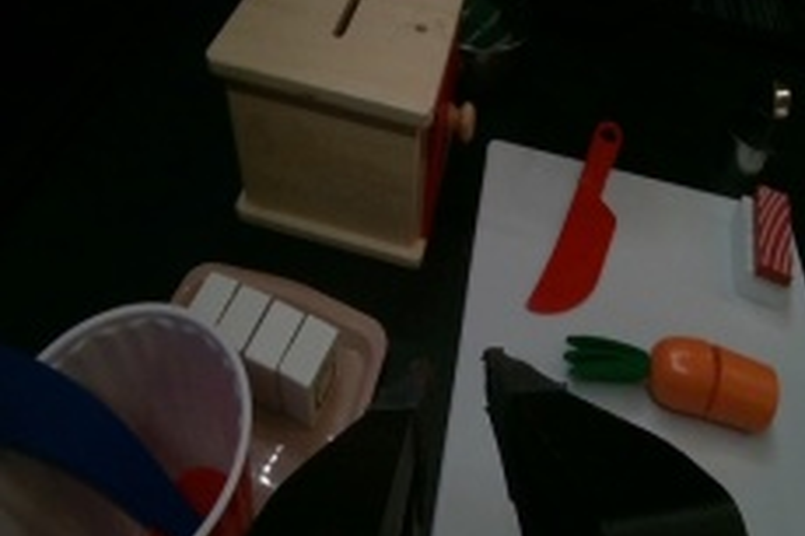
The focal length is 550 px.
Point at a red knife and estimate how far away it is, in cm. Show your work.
Position in the image: (575, 271)
Edge pixels: (569, 215), (615, 233)
Span in pixels = sqrt((615 - 569)^2 + (233 - 215)^2) = 49 px
Actual span ≈ 3.9 cm
Distance from the camera = focal length * actual span / span in pixels = 550 * 3.9 / 49 = 43.8 cm
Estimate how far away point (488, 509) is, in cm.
32.7
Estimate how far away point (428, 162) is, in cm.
37.9
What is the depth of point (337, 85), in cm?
34.2
